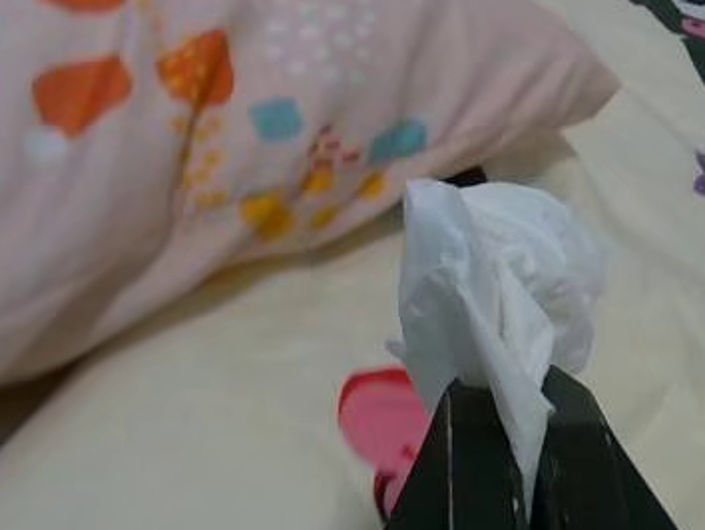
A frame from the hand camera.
Along the camera's viewing axis, the crumpled white tissue wad at (498,281) is 10.2 cm out.
From the lens, the spot at pixel (586,178) is about 42.6 cm away.
The distance from the camera to the spot at pixel (670,192) is 44.4 cm.
The distance of the spot at pixel (124,451) from the crumpled white tissue wad at (498,281) is about 18.5 cm.
The camera's distance to the spot at pixel (239,363) is greater than its distance to the spot at pixel (58,210) by 4.5 cm.
